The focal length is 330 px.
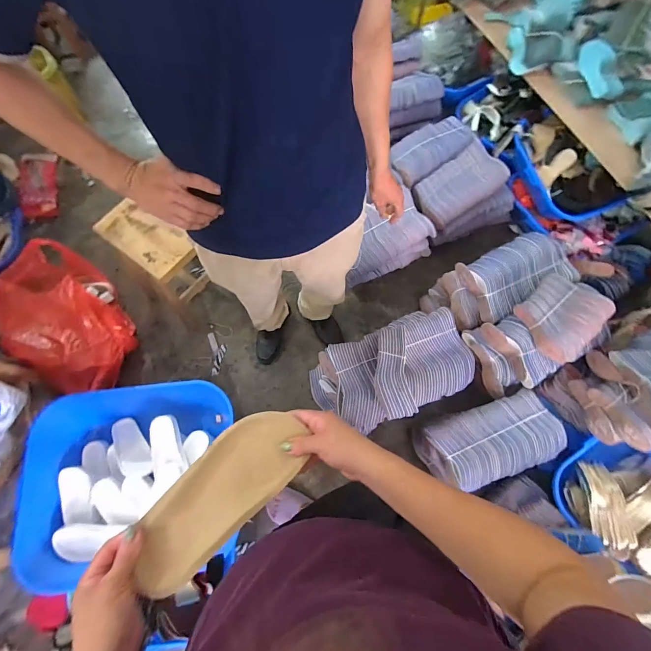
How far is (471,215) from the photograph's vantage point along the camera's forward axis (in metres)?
1.475

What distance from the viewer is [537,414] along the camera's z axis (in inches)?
42.74

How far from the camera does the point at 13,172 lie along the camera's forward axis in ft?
5.474

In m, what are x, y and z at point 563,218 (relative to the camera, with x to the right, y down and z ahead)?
(1.045, -0.470, 1.447)

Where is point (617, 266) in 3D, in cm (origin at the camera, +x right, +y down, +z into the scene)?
(133.2, -27.1, 150.5)

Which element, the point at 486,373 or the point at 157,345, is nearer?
the point at 486,373

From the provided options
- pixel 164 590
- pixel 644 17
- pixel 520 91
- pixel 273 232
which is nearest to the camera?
pixel 164 590

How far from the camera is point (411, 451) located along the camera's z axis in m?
1.281

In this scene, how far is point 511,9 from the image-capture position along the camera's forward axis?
56.82 inches

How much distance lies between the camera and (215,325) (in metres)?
1.495

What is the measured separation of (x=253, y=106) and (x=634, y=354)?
4.113 ft

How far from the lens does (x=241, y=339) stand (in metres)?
1.466

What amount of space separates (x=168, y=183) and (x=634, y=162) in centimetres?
159.0

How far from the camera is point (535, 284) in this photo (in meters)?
1.196

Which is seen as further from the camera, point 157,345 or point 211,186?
point 157,345

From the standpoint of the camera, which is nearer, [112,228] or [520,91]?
[112,228]

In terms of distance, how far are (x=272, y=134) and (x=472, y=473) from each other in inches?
42.24

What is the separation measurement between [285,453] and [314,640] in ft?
0.809

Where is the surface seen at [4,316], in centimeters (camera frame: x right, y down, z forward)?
(-113.4, -3.2, 119.3)

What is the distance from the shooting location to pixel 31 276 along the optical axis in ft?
4.173

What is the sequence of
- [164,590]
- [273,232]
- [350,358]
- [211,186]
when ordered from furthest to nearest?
[350,358]
[273,232]
[211,186]
[164,590]

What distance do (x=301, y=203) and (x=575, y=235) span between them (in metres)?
1.351

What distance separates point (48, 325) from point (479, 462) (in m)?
1.572
